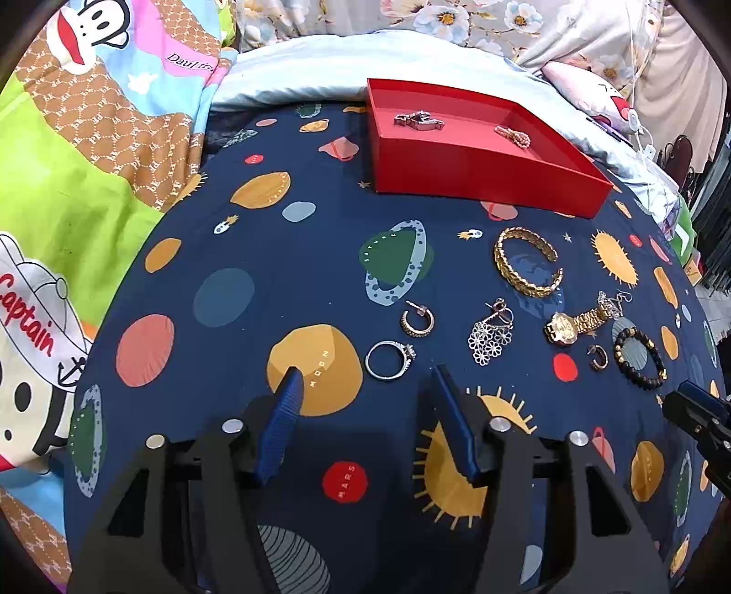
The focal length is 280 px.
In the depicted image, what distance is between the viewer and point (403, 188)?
0.676 feet

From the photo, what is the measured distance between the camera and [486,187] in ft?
0.66

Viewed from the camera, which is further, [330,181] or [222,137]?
[222,137]

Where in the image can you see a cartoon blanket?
(92, 160)

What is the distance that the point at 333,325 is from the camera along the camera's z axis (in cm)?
14.5

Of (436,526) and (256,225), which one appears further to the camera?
(256,225)

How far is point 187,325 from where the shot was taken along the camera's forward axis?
0.14 meters

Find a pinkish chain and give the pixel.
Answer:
(513,135)

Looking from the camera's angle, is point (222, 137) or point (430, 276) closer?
point (430, 276)

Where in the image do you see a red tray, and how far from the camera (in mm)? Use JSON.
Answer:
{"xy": [480, 165], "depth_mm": 185}

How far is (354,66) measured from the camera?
398mm

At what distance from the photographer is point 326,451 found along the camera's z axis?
10.9 cm

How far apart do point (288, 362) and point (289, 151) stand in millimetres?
223

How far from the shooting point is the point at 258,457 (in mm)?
65

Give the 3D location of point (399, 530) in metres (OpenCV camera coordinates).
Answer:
(0.015, 0.100, 0.088)

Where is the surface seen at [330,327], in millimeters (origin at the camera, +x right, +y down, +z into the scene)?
(-18, 16, 144)

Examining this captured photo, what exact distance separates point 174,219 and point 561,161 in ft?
1.38

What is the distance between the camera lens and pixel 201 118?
0.950ft

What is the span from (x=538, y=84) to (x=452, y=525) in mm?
1264

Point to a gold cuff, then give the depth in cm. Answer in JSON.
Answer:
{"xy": [525, 262], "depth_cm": 17.9}

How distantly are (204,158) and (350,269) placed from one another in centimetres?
46.3
